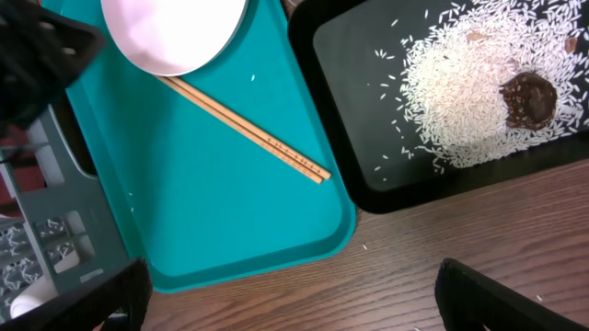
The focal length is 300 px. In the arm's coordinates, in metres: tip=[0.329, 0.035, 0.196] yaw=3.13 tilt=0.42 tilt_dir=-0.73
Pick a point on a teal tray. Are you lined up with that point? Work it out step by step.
Teal tray: at (225, 217)
Going straight down, the gripper lands at: (360, 169)
Gap right in the picture ≈ -0.150 m
Gap up in the picture ≈ -0.066 m
Picture right, in the arm's axes = (cos(yaw), sin(yaw)) = (cos(3.13), sin(3.13)) = (-1.000, 0.012)
Picture up, in the arm's axes = (-sin(yaw), cos(yaw)) = (-0.012, -1.000)
Move = gap right * picture right + gap up * picture up = -0.150 * (-1.000, 0.012) + (-0.066) * (-0.012, -1.000) = (0.151, 0.064) m
New position = tip + move = (0.329, 0.035) + (0.151, 0.064) = (0.480, 0.099) m
Distance to move = sqrt(0.151^2 + 0.064^2) = 0.164 m
Lined up (within 0.02 m)? 0.164 >= 0.02, so no
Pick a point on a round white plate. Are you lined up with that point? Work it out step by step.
Round white plate: at (170, 33)
Going straight down, the gripper lands at: (360, 169)
Gap right in the picture ≈ -0.211 m
Gap up in the picture ≈ 0.140 m
Picture right, in the arm's axes = (cos(yaw), sin(yaw)) = (cos(3.13), sin(3.13)) = (-1.000, 0.012)
Picture up, in the arm's axes = (-sin(yaw), cos(yaw)) = (-0.012, -1.000)
Move = gap right * picture right + gap up * picture up = -0.211 * (-1.000, 0.012) + 0.140 * (-0.012, -1.000) = (0.209, -0.143) m
New position = tip + move = (0.329, 0.035) + (0.209, -0.143) = (0.538, -0.108) m
Distance to move = sqrt(0.209^2 + (-0.143)^2) = 0.253 m
Lined up (within 0.02 m)? 0.253 >= 0.02, so no
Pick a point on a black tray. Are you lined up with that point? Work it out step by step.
Black tray: at (356, 115)
Going straight down, the gripper lands at: (360, 169)
Gap right in the picture ≈ -0.007 m
Gap up in the picture ≈ 0.051 m
Picture right, in the arm's axes = (cos(yaw), sin(yaw)) = (cos(3.13), sin(3.13)) = (-1.000, 0.012)
Picture up, in the arm's axes = (-sin(yaw), cos(yaw)) = (-0.012, -1.000)
Move = gap right * picture right + gap up * picture up = -0.007 * (-1.000, 0.012) + 0.051 * (-0.012, -1.000) = (0.006, -0.051) m
New position = tip + move = (0.329, 0.035) + (0.006, -0.051) = (0.335, -0.016) m
Distance to move = sqrt(0.006^2 + (-0.051)^2) = 0.051 m
Lined up (within 0.02 m)? 0.051 >= 0.02, so no
